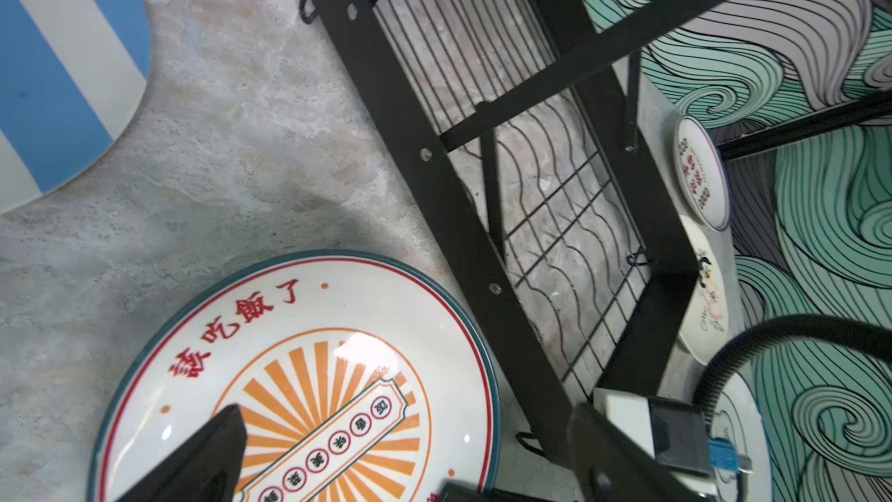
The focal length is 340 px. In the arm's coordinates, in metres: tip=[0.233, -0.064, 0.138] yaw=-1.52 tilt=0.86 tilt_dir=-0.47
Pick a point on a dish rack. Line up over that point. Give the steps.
Dish rack: pixel (428, 160)
Spot straight below the gripper: (307, 372)
Gap right in the picture ≈ 0.063 m
Gap up in the picture ≈ 0.117 m
Picture right, in the arm's axes = (cos(yaw), sin(yaw)) = (cos(-1.52), sin(-1.52)) = (0.051, -0.999)
Picture up, in the arm's axes = (-sin(yaw), cos(yaw)) = (0.999, 0.051)
Move = gap right × picture right + gap up × picture up = 0.063 × (0.051, -0.999) + 0.117 × (0.999, 0.051) = (0.120, -0.057) m
Target = tip + move = (0.233, -0.064) + (0.120, -0.057) = (0.353, -0.121) m
Distance to move = √(0.120² + (-0.057)²) = 0.133 m
Lined up already (within 0.02 m)? 0.133 ≥ 0.02, so no
